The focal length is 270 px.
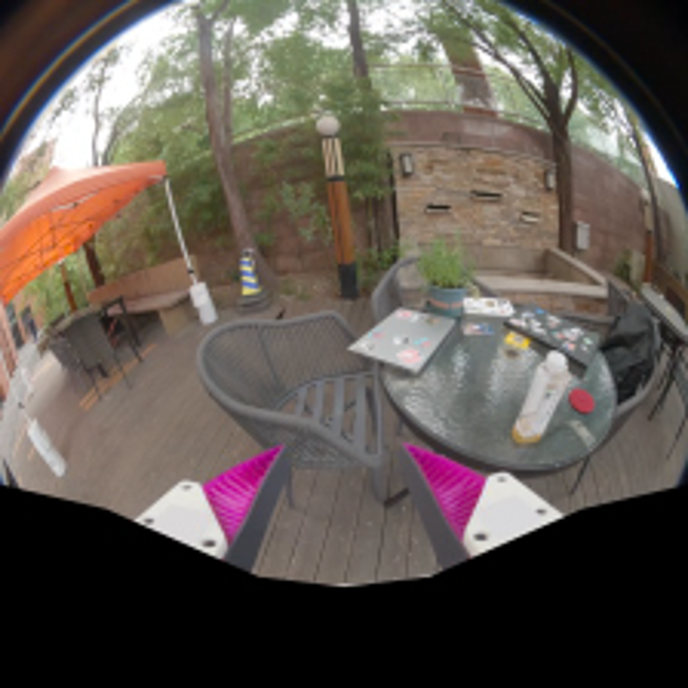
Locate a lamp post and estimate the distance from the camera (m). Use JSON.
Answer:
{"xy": [333, 191], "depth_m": 2.332}

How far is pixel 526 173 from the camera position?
8.089 feet

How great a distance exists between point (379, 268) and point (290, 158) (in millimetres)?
1745

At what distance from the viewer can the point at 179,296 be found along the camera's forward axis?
8.618 ft

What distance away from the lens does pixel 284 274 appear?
3.363 m

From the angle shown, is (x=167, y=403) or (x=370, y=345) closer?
(x=370, y=345)

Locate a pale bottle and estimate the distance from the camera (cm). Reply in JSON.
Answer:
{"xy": [545, 391], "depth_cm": 35.3}

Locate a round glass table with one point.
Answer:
(462,394)

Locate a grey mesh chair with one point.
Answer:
(284, 376)

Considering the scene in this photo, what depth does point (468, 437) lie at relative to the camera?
0.470m

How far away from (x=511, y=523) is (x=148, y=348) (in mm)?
3407

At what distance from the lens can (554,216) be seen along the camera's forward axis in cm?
269.5

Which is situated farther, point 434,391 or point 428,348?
point 428,348

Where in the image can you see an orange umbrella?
(78, 210)

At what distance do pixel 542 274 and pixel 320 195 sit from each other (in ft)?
10.695

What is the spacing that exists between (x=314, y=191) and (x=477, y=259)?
227.7 centimetres

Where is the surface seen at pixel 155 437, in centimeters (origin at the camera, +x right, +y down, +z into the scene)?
(-126.5, 63.2, 135.5)

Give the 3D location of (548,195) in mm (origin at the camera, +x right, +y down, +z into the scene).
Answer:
(2962, -2157, 2547)

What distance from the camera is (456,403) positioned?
0.552m

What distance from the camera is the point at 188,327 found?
287.0 cm

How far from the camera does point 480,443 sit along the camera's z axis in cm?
45.0

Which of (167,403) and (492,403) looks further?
(167,403)
